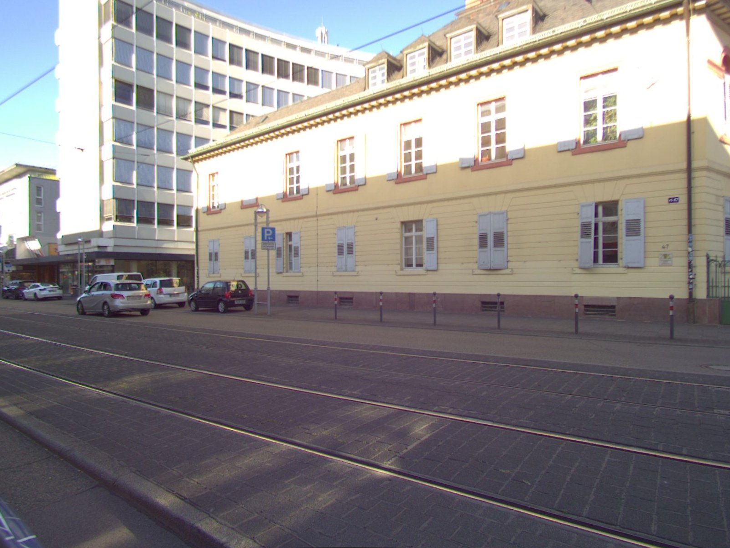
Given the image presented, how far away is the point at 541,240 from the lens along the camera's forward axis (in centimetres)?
1565

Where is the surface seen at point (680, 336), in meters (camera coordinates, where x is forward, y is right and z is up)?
(10.90, 7.38, -1.42)

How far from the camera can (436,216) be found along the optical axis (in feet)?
59.2

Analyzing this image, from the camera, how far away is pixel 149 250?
128 feet

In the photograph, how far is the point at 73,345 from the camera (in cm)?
1001

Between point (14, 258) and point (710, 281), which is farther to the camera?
point (14, 258)

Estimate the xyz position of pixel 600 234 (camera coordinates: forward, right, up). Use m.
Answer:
(14.76, 7.49, 1.23)

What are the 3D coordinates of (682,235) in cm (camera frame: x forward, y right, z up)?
(1331, 906, 107)

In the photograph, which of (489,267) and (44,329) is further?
(489,267)

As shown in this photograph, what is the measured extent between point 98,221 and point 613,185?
37922 mm

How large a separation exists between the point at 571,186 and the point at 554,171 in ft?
2.45

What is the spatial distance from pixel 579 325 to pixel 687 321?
2.93m

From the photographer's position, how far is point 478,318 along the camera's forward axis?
15.6m

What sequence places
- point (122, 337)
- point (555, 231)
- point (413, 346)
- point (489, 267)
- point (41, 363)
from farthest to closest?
point (489, 267), point (555, 231), point (122, 337), point (413, 346), point (41, 363)

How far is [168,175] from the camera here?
40.4 m

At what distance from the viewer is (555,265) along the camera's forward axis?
607 inches

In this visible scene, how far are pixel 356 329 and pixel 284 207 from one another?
1160cm

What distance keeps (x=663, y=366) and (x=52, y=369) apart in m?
9.80

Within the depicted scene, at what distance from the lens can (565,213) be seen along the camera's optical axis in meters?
15.2

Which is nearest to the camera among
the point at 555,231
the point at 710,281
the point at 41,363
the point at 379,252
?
the point at 41,363

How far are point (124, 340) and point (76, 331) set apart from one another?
3481mm

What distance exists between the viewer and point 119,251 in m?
37.1

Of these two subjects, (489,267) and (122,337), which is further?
(489,267)
